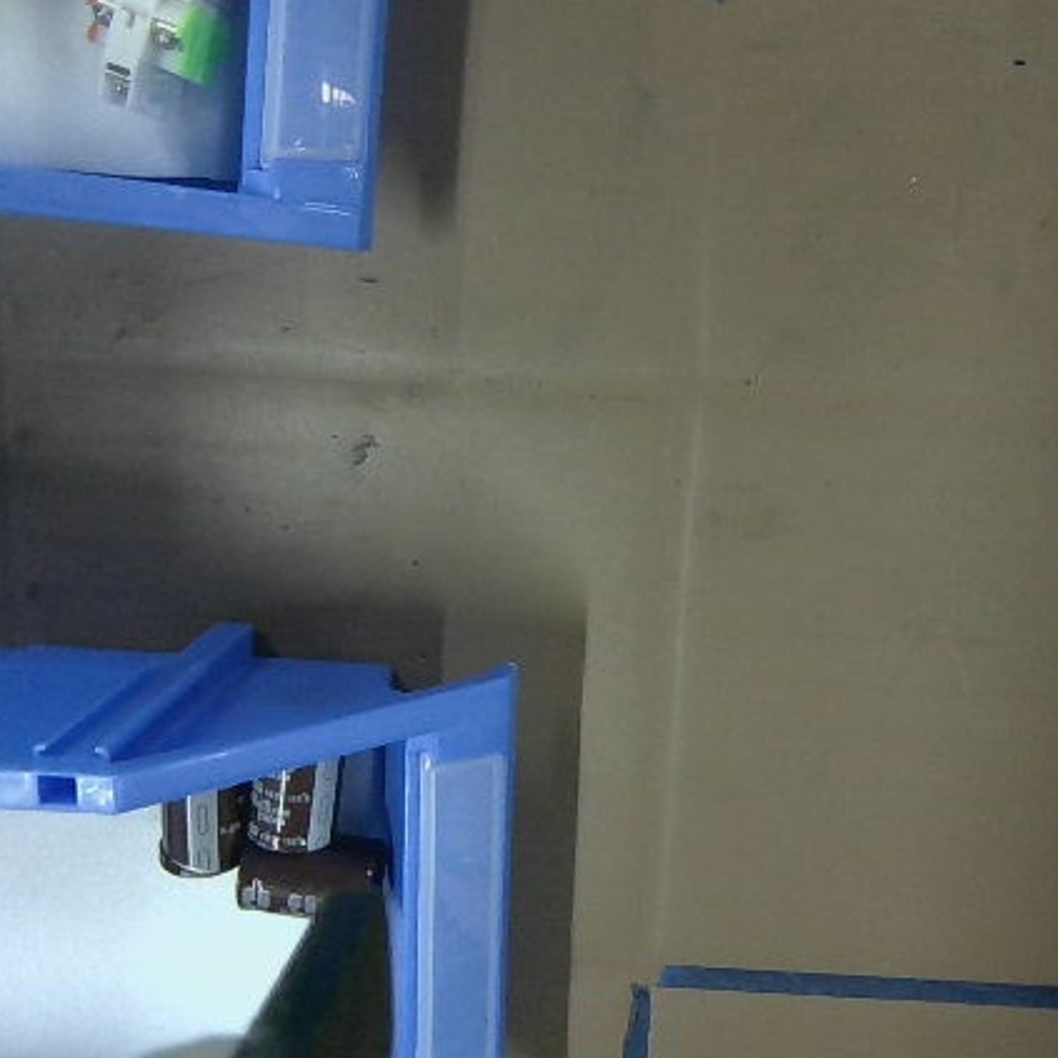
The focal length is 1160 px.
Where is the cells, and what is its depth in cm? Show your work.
Pixel: (283, 819)
Endpoints: (253, 806), (333, 806)
Size in pixels = 333 − 253 = 80 px
True size ≈ 2.7 cm
Distance = focal length × true size / size in pixels = 1160 × 2.7 / 80 = 39.1 cm
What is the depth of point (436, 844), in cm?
36.0
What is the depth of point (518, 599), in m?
0.440
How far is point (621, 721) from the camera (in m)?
0.450
